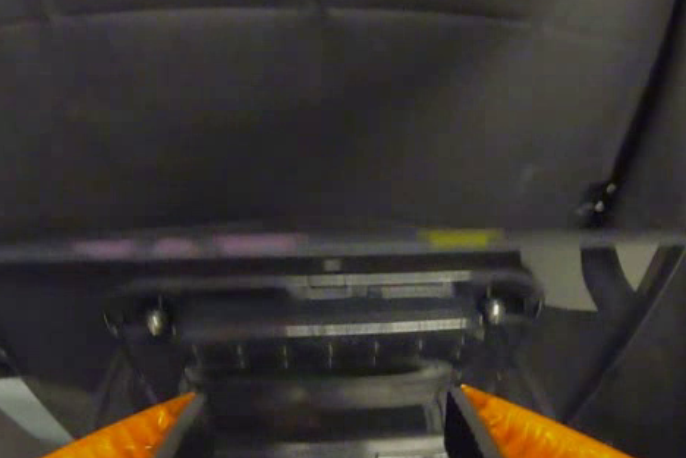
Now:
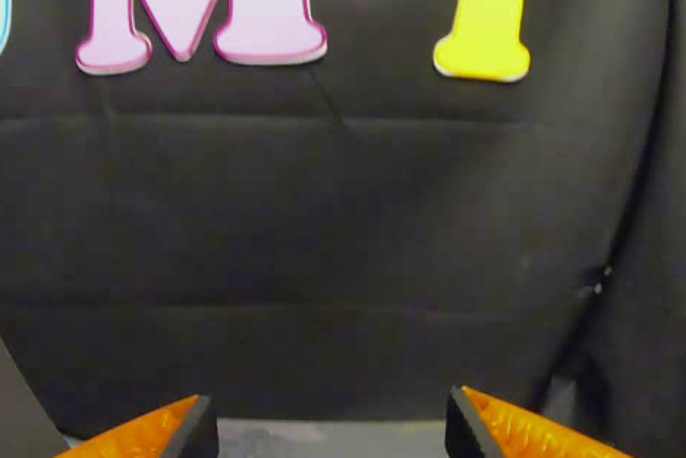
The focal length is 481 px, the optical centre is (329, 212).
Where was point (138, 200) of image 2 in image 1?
[90, 114]
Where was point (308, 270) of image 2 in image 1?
[286, 186]
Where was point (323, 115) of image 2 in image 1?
[304, 4]
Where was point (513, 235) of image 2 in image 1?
[515, 148]
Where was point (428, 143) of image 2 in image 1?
[424, 41]
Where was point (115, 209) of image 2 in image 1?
[65, 126]
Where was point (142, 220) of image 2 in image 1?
[96, 137]
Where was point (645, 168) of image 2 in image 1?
[657, 84]
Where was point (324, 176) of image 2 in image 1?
[304, 78]
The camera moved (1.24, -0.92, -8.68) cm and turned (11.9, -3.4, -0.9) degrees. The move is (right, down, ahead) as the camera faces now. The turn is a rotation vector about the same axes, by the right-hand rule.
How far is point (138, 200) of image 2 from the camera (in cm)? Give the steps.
Same point in image 1: (90, 114)
Lens distortion: too large to triangulate
Estimated depth ≈ 66.0 cm
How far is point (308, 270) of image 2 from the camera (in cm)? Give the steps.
Same point in image 1: (286, 186)
Lens distortion: too large to triangulate
Estimated depth ≈ 73.1 cm
